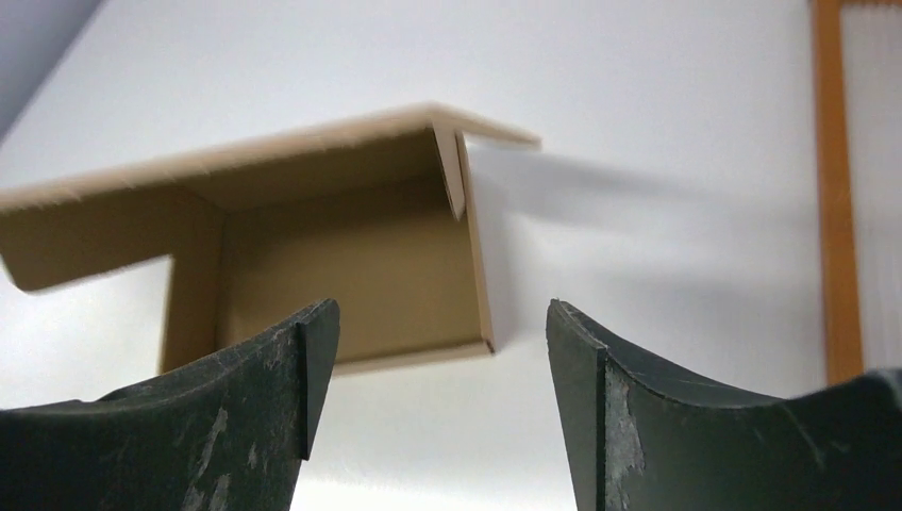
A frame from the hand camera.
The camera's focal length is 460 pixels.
* **the plain brown corrugated cardboard box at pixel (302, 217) camera range:** 0.455 m
* **sideways alignment to the plain brown corrugated cardboard box:** left 0.150 m
